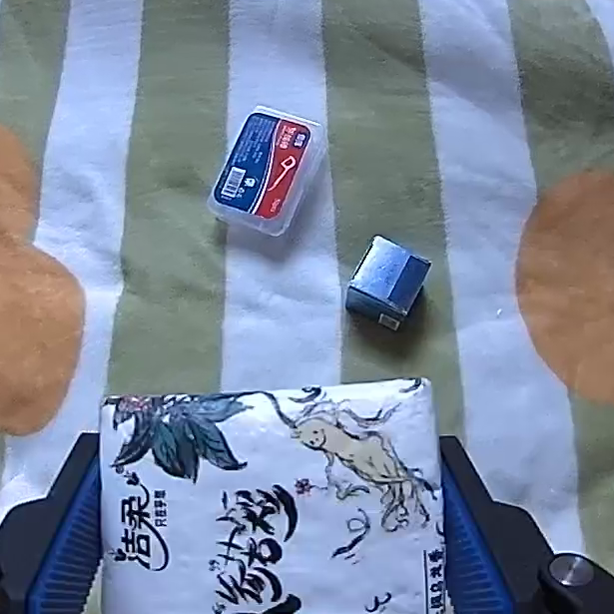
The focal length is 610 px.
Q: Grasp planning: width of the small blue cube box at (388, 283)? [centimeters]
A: 3.9 cm
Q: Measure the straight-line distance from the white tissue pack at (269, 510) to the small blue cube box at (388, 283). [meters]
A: 0.257 m
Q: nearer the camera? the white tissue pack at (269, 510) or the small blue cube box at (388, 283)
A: the white tissue pack
